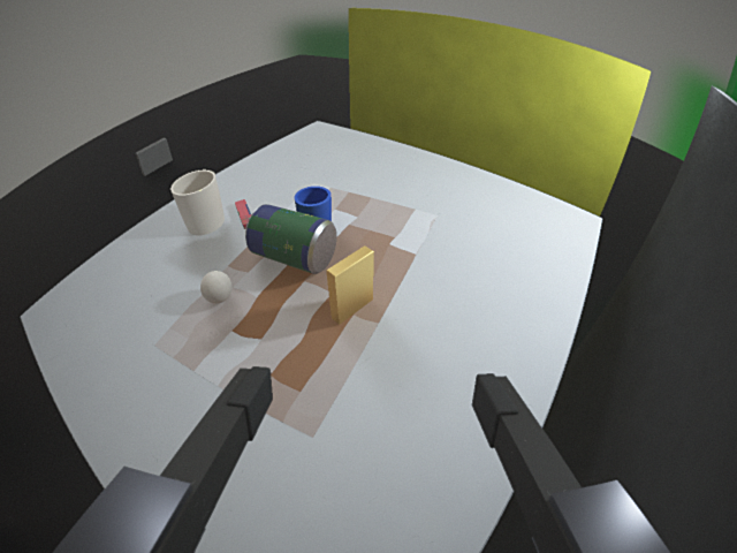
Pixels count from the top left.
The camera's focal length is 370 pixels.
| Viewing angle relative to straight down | 45 degrees |
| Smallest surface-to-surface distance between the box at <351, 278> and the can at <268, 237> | 5.9 centimeters |
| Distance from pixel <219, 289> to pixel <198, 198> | 17.4 centimeters |
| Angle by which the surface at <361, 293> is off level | 90 degrees |
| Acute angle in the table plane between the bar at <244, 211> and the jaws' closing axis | 61 degrees |
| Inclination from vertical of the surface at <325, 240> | 0 degrees |
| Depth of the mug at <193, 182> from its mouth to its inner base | 7.9 centimeters |
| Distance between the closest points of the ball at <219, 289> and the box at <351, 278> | 13.6 centimeters |
